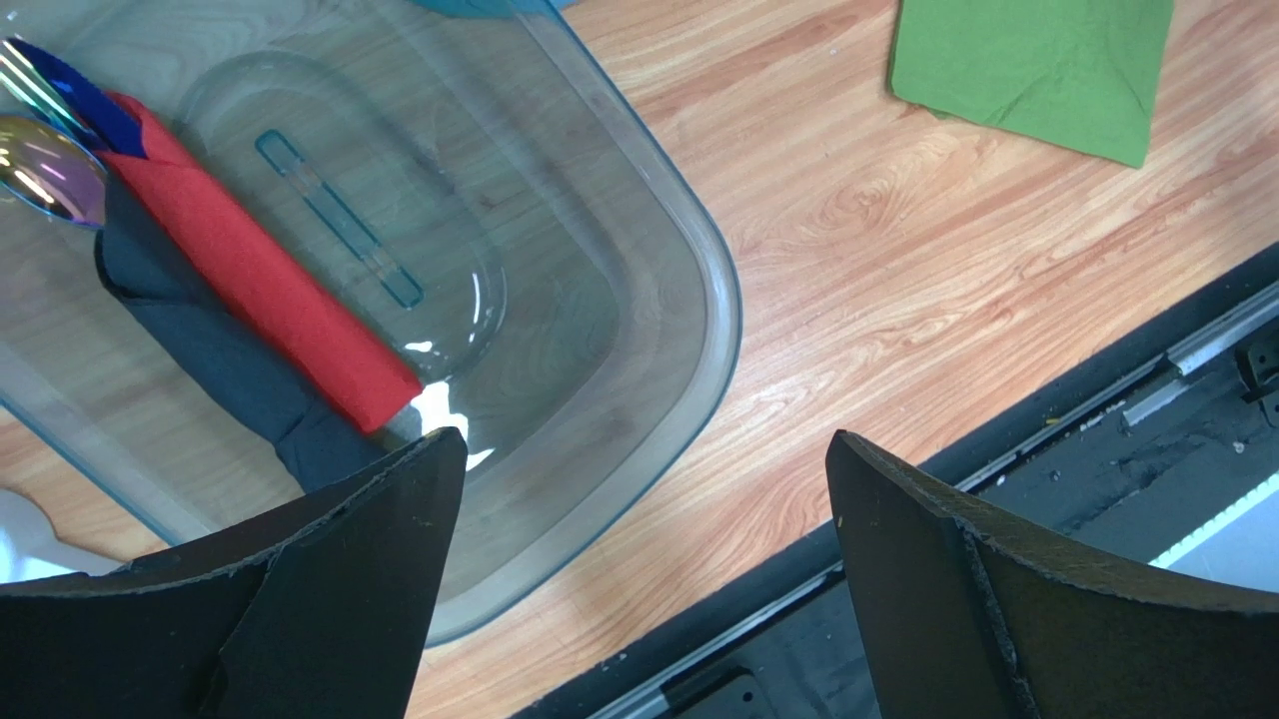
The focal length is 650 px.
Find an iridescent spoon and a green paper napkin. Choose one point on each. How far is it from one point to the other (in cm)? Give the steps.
Iridescent spoon: at (51, 171), depth: about 27.4 cm
Green paper napkin: at (1032, 66), depth: about 40.1 cm
Gap in the image plane: about 50.6 cm
Depth gap = 40.1 - 27.4 = 12.7 cm
Total distance = sqrt(gap in the image plane^2 + depth gap^2) = sqrt(50.6^2 + 12.7^2) = 52.2 cm
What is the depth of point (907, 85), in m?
0.383
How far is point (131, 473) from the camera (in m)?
0.308
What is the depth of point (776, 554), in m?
0.401
